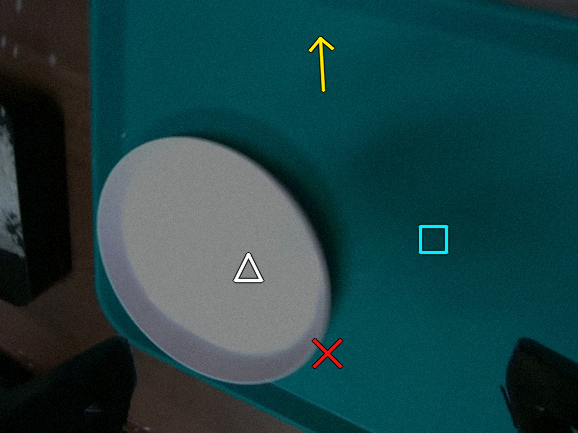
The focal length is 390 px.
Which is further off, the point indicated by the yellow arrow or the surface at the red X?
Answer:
The surface at the red X.
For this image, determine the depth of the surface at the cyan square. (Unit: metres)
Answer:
0.225 meters.
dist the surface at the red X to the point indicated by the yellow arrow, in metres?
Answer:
0.215 meters.
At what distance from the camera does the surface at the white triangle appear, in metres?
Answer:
0.291 meters.
